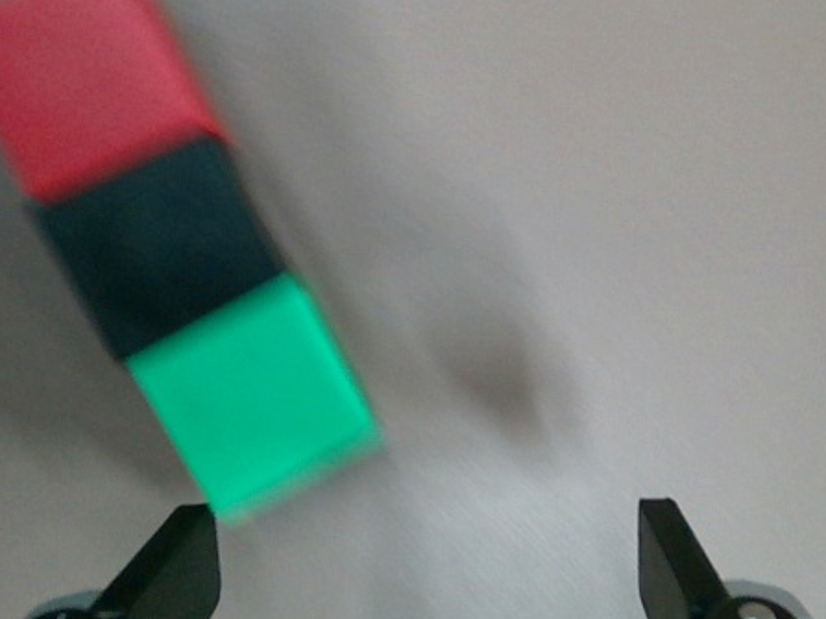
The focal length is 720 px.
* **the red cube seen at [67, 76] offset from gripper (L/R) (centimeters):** 6 left
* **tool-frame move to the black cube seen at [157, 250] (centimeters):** 5 left / 6 up / 3 back
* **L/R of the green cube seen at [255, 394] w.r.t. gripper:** left
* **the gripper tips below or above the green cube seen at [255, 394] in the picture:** below
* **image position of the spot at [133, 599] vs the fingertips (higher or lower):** lower
